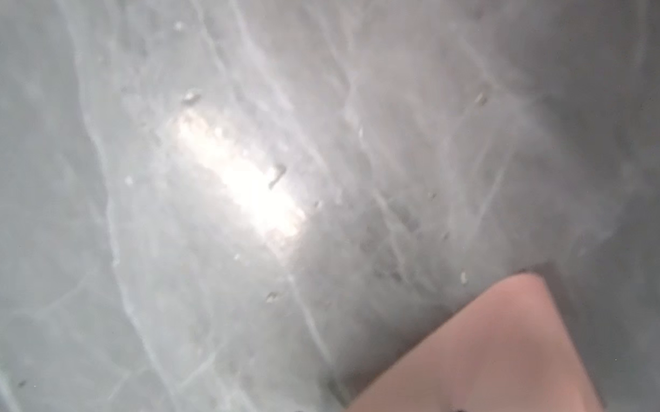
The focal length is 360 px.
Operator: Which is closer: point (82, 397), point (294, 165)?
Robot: point (294, 165)
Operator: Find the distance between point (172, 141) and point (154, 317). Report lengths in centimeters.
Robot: 4.5 cm
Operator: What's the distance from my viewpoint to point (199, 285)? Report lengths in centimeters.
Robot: 9.8 cm
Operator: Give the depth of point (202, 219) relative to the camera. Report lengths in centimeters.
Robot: 9.3 cm
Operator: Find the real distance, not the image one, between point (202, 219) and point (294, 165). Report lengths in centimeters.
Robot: 2.7 cm
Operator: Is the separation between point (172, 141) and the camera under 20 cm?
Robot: yes
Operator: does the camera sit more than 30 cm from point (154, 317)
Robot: no
